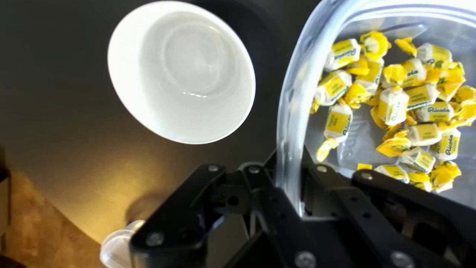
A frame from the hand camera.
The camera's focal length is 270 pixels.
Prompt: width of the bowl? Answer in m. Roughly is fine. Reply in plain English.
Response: The bowl: about 0.17 m.

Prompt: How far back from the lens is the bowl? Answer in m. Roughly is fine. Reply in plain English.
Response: It's roughly 0.35 m from the lens.

